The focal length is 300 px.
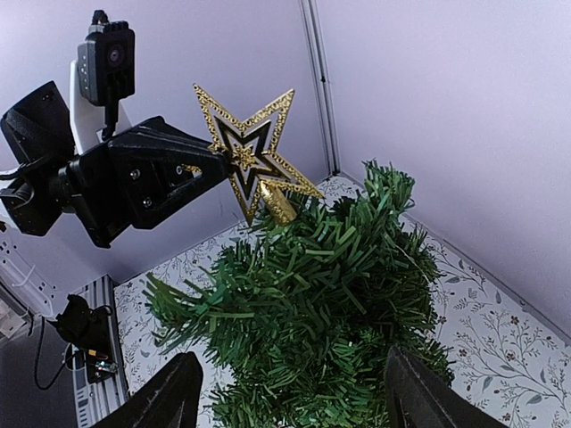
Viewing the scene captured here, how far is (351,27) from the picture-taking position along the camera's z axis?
565mm

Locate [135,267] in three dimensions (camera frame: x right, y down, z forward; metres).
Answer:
(-0.416, 0.150, 0.757)

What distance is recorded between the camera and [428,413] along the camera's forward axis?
2.42 inches

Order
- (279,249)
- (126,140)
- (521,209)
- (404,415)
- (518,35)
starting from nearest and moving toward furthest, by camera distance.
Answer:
(404,415)
(279,249)
(126,140)
(518,35)
(521,209)

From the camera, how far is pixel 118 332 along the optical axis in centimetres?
57.7

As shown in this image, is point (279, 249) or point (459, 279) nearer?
point (279, 249)

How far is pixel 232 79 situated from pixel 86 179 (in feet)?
1.862

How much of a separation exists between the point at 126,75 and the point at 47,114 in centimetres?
9.2

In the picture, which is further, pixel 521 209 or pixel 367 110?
pixel 367 110

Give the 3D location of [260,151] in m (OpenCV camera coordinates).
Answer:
(-0.014, -0.032, 0.158)

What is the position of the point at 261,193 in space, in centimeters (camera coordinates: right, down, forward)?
(-1.4, -1.1, 17.2)

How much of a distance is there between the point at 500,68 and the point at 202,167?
1.439 ft

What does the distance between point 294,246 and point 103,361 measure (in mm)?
594

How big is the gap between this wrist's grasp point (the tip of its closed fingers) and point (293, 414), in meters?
0.080

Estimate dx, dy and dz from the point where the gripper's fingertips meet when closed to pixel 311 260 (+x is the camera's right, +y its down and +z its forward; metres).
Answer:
(0.011, -0.029, 0.052)

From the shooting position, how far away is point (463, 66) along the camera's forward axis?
0.392 metres

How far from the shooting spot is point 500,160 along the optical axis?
41.2 centimetres

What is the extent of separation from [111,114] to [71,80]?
0.039m

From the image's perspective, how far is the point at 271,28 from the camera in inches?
24.69

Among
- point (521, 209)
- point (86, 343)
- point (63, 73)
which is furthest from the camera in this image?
point (86, 343)

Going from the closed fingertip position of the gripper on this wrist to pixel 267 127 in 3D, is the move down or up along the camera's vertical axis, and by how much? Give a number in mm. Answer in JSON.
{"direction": "up", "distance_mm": 96}

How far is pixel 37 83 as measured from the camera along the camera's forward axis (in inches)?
16.90

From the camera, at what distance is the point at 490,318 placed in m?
0.442

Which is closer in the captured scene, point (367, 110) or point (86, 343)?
point (86, 343)

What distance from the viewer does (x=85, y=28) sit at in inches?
17.06

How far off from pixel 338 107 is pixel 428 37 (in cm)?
36.1

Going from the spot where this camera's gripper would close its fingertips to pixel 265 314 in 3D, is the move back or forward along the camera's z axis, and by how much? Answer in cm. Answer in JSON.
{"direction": "forward", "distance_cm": 4.1}
